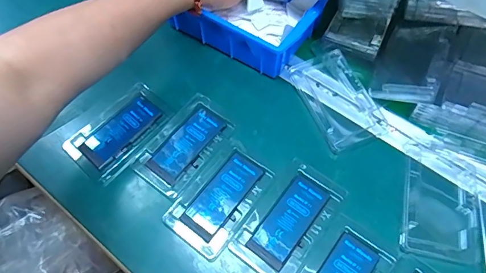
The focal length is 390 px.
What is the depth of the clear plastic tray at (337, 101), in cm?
48.3
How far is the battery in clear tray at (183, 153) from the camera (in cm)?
46.9
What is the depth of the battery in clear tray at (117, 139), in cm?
48.3
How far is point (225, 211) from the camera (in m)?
0.431
